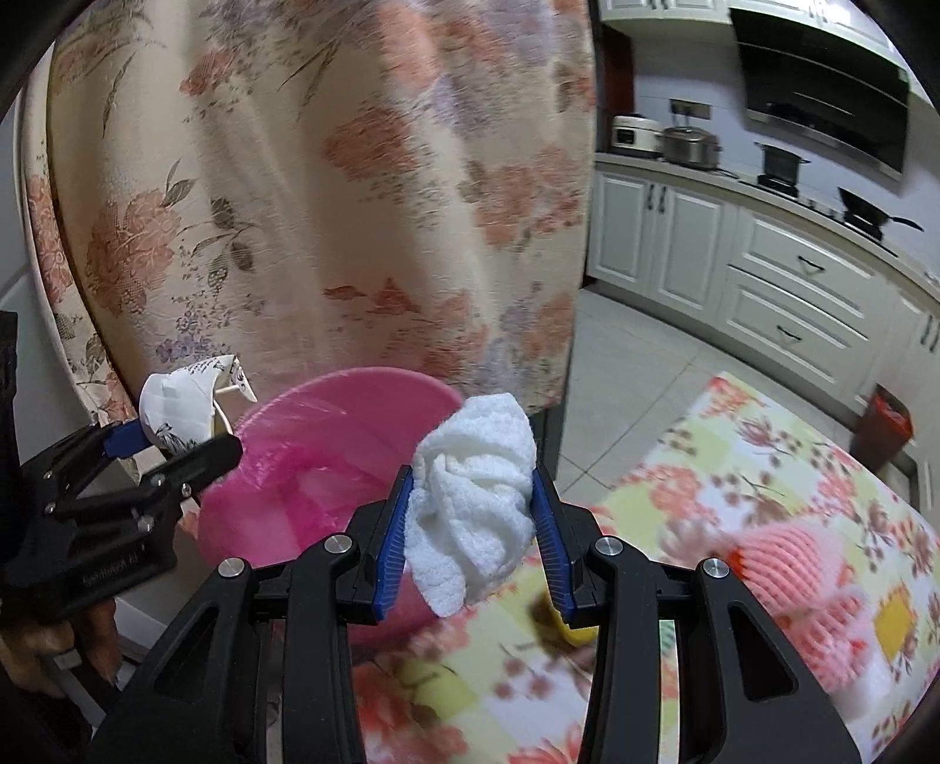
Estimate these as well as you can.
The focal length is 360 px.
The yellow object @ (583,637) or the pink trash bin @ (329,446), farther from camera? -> The pink trash bin.
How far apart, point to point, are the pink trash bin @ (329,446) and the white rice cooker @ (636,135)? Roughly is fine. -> 185 cm.
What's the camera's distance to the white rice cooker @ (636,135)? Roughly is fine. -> 131 cm.
